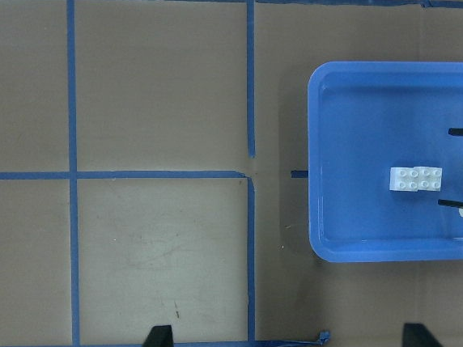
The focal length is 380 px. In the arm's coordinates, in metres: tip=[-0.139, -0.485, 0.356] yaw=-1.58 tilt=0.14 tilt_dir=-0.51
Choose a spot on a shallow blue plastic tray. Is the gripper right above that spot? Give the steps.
Shallow blue plastic tray: pixel (381, 116)
Going straight down, the gripper lands at: (254, 237)
Error right in the image ≈ 0.181 m
Error up in the image ≈ 0.168 m
Image right, in the arm's axes = (cos(yaw), sin(yaw)) = (cos(-1.58), sin(-1.58)) = (-0.009, -1.000)
Image up, in the arm's axes = (-sin(yaw), cos(yaw)) = (1.000, -0.009)
Move = error right × image right + error up × image up = 0.181 × (-0.009, -1.000) + 0.168 × (1.000, -0.009) = (0.166, -0.183) m
New position = tip + move = (-0.139, -0.485) + (0.166, -0.183) = (0.027, -0.668) m
Length of the move = √(0.166² + (-0.183)²) = 0.247 m
Lined up (within 0.02 m)? 0.247 ≥ 0.02, so no
